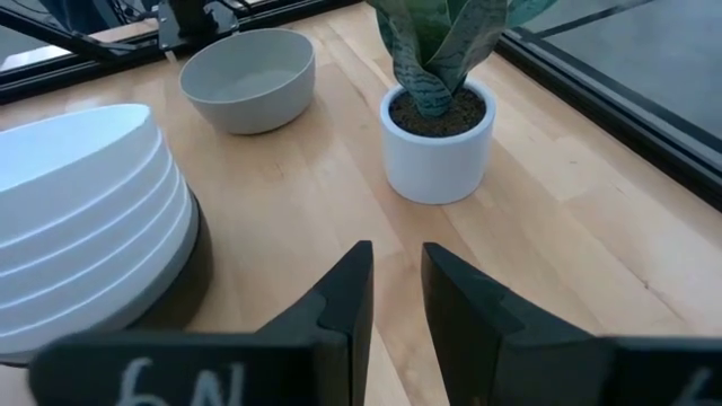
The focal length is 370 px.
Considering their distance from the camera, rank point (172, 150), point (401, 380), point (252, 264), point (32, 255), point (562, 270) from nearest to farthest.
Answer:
point (32, 255), point (401, 380), point (562, 270), point (252, 264), point (172, 150)

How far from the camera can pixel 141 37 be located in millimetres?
602

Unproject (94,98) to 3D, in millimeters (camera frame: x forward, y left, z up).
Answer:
(535, 393, 153)

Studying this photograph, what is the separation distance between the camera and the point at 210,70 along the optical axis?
45.5 cm

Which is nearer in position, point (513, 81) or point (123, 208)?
point (123, 208)

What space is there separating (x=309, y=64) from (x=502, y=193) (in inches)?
9.66

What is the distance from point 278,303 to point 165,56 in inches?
19.86

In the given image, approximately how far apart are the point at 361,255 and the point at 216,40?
597 mm

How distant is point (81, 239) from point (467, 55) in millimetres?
246

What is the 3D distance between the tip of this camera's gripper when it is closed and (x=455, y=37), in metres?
0.166

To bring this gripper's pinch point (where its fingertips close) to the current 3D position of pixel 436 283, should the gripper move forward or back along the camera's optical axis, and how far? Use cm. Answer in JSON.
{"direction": "back", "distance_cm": 2.0}

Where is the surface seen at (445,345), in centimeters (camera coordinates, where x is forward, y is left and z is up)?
(8.4, -1.9, -3.3)

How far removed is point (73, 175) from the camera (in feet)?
0.574

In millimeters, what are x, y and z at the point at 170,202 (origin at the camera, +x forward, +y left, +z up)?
(227, 118, 0)

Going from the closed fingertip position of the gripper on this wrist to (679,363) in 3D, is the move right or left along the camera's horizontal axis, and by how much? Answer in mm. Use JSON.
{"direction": "right", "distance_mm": 21}

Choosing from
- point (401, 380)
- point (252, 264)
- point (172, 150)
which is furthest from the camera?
point (172, 150)

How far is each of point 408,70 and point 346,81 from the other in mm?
234

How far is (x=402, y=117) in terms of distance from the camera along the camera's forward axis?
0.311 m

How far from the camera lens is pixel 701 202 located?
0.977 ft

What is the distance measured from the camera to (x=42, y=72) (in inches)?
22.54

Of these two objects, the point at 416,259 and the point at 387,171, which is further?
the point at 387,171

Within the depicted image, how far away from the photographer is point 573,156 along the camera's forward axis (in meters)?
0.347

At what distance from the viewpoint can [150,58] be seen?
584 mm

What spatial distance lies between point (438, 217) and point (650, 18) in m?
2.618

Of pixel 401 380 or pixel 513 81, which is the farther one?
pixel 513 81

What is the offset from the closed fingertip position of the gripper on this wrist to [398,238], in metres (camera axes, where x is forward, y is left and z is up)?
(0.203, -0.022, -0.012)

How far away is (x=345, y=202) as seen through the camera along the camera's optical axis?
0.346 metres
